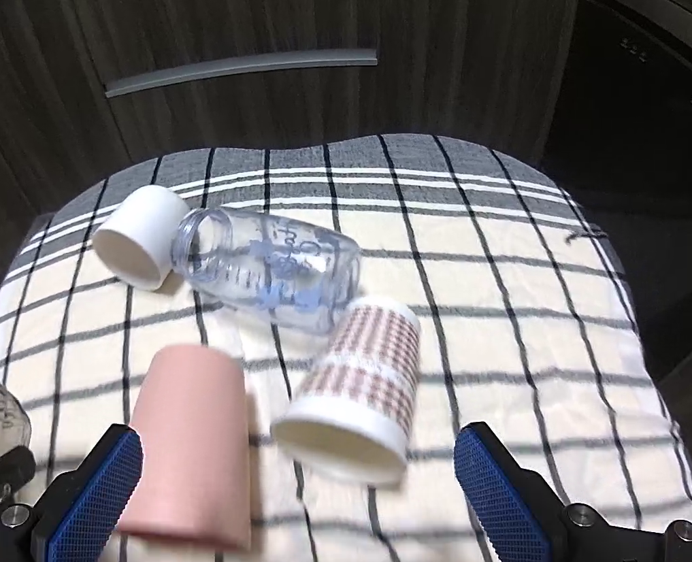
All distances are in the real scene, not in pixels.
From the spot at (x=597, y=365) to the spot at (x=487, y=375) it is 93 mm.
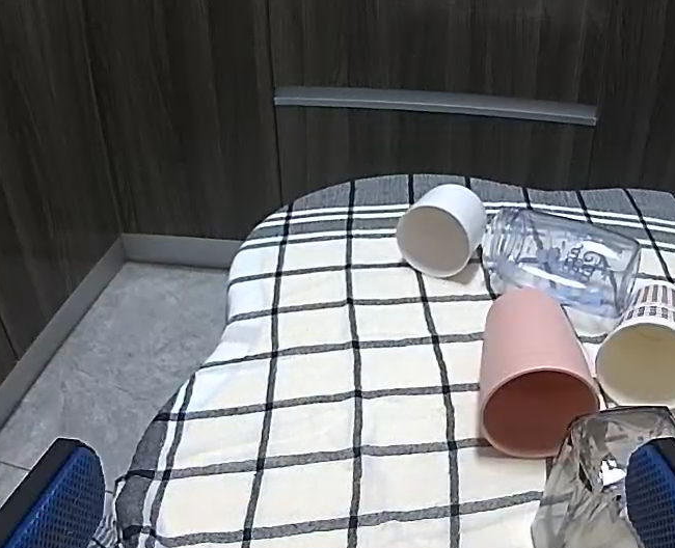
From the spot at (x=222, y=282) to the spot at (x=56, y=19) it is 668 mm.
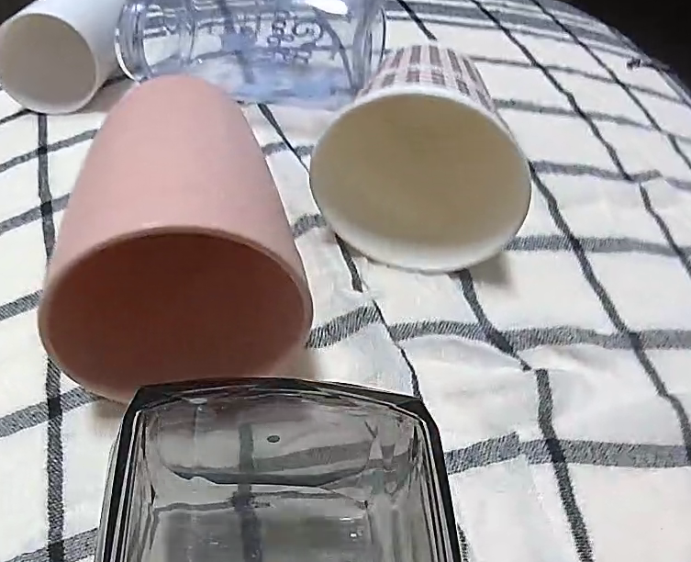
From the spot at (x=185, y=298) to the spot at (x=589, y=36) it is 385 mm.
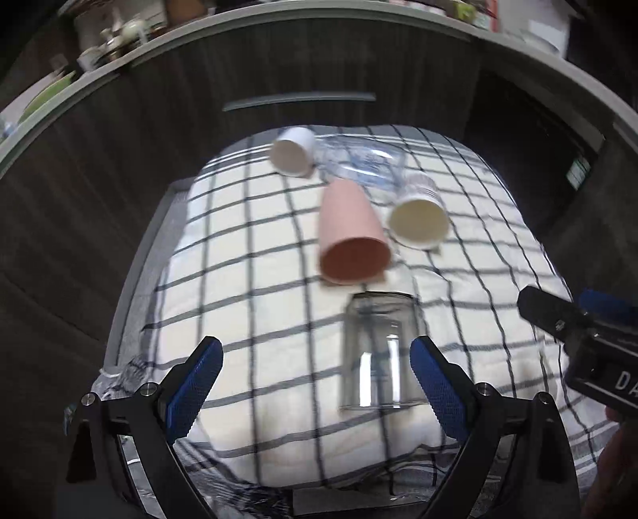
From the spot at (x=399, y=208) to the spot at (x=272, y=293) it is 166 mm.
